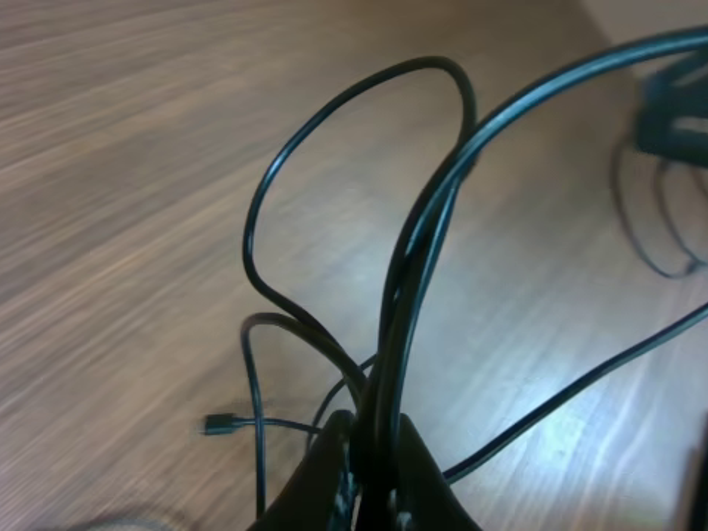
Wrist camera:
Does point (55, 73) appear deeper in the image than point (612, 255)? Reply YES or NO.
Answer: NO
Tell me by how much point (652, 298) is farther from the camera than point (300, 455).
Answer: approx. 24.3cm
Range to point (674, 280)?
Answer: approx. 57.5cm
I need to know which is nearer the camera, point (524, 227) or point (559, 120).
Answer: point (524, 227)
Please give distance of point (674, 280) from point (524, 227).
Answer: approx. 25.7cm
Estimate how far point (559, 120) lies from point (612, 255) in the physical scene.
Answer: approx. 17.9cm
